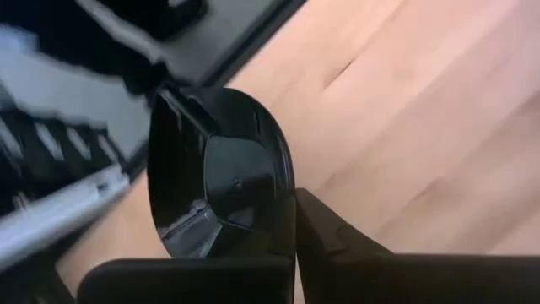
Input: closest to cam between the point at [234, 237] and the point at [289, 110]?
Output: the point at [234, 237]
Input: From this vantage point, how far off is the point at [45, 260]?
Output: about 21.6 cm
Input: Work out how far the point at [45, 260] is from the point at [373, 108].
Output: about 27.6 cm
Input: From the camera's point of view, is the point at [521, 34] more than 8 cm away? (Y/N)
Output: Y
